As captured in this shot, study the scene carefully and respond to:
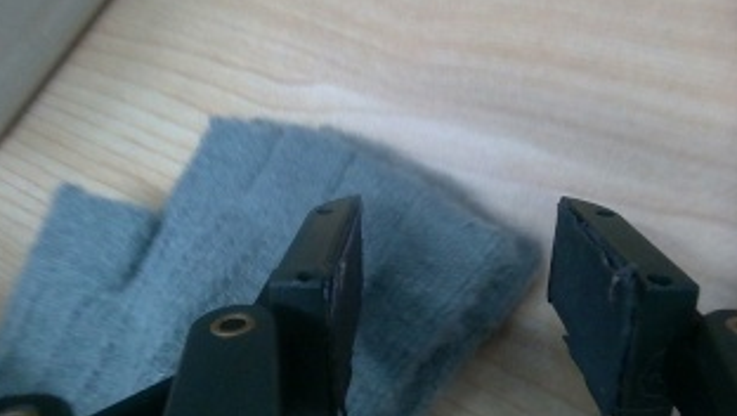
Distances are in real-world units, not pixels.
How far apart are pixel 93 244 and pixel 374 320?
9.0 cm

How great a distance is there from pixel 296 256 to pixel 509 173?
0.073 metres

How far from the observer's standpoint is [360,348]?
9.9 cm

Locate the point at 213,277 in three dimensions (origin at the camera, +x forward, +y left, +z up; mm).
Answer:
(124, 36, -17)

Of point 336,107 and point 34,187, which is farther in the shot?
point 34,187

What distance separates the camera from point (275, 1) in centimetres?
18.8

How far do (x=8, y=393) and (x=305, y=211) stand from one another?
3.63 inches

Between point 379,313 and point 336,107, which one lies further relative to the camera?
point 336,107

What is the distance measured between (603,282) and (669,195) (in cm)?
5.7

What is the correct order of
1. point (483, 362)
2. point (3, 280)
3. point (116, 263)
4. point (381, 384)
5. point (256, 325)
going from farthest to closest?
point (3, 280), point (116, 263), point (483, 362), point (381, 384), point (256, 325)

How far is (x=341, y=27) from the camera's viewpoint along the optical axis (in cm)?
17.2

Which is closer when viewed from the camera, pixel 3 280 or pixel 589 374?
pixel 589 374

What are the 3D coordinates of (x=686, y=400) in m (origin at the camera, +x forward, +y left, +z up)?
(0.065, -0.043, -0.026)

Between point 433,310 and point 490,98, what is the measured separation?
72 millimetres

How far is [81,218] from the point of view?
151 mm

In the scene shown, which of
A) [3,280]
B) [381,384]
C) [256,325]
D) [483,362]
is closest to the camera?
[256,325]

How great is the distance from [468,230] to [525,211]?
0.031m

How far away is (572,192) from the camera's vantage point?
0.410 ft

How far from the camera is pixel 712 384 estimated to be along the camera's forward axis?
5.7 centimetres

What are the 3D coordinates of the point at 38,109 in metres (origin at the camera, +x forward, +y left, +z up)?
(0.203, 0.124, 0.037)

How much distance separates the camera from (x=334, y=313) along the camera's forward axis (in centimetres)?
7.4

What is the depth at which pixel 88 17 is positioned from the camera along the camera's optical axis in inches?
8.33

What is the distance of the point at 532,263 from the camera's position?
107 millimetres
